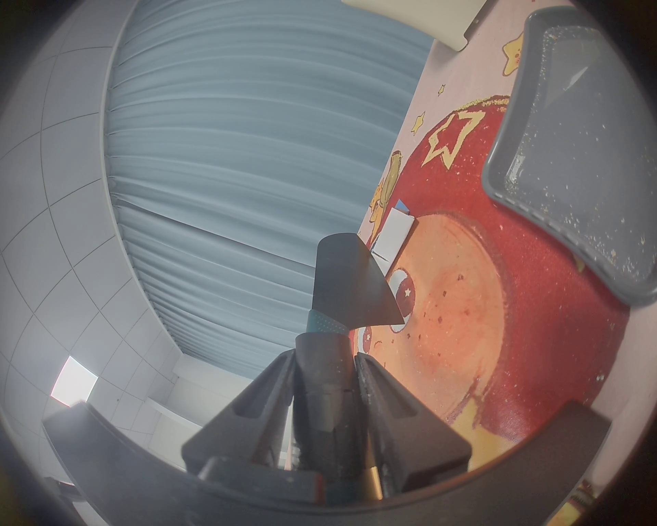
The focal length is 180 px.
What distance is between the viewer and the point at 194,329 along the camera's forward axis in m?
1.965

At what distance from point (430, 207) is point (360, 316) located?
124mm

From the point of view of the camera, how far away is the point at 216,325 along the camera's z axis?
1782 mm

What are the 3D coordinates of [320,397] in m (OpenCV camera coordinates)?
(-0.003, 0.053, 0.060)

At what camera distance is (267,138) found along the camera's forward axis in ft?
2.360

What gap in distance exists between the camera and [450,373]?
0.259 ft

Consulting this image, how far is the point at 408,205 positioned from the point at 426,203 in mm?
42

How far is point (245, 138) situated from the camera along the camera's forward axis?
28.35 inches

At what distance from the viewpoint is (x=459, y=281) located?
9.7 cm

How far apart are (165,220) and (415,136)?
5.174ft

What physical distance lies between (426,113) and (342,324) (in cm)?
29.9

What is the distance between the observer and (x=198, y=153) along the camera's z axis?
758 millimetres

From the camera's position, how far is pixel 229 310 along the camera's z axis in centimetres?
156.1

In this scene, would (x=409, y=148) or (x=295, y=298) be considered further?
(x=295, y=298)

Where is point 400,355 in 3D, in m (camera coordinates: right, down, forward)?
(0.060, 0.077, 0.132)

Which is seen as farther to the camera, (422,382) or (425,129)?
(425,129)

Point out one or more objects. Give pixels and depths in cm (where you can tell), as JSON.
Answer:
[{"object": "blade", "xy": [348, 283], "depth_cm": 12.0}, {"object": "knife handle", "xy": [327, 371], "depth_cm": 6.9}, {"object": "dark grey tray", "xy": [581, 137]}]

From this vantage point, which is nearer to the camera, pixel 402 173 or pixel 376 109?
pixel 402 173
